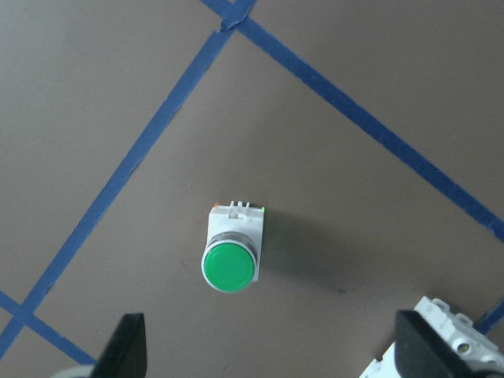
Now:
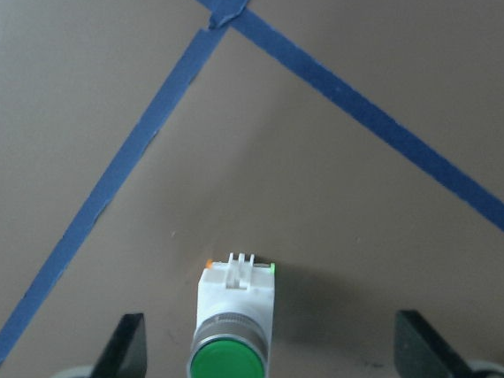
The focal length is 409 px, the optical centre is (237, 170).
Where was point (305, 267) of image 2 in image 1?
[288, 212]
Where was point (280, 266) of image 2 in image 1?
[269, 212]
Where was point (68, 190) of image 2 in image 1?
[111, 150]
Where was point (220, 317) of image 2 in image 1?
[225, 233]
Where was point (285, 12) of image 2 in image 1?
[276, 21]
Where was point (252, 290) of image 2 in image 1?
[247, 219]
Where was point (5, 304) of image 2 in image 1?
[57, 238]
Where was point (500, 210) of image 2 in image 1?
[434, 171]
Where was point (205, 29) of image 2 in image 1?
[217, 31]
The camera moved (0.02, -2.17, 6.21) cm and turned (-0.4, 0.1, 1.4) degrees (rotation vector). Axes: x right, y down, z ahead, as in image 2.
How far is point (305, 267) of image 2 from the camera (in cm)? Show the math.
Same point in image 1: (288, 212)
Lens distortion: small
Corrected for the turn = (288, 212) rotated by (0.4, -0.1, -1.4) degrees = (288, 208)
Disparity in y = 208 - 267 = -59 px
Pixels from centre = 208 - 170 = 38 px
Depth = (focal length * move down - pixels from centre * move ahead) / disparity = (409 * (-2.17) - 38 * 6.21) / (-59) = (-887.53 - 235.98) / (-59) = -1123.51 / (-59) = 19.0 cm
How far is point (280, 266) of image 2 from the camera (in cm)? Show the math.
Same point in image 1: (269, 212)
Lens distortion: small
Corrected for the turn = (269, 212) rotated by (0.4, -0.1, -1.4) degrees = (269, 208)
Disparity in y = 208 - 266 = -58 px
Pixels from centre = 208 - 170 = 38 px
Depth = (focal length * move down - pixels from centre * move ahead) / disparity = (409 * (-2.17) - 38 * 6.21) / (-58) = (-887.53 - 235.98) / (-58) = -1123.51 / (-58) = 19.4 cm
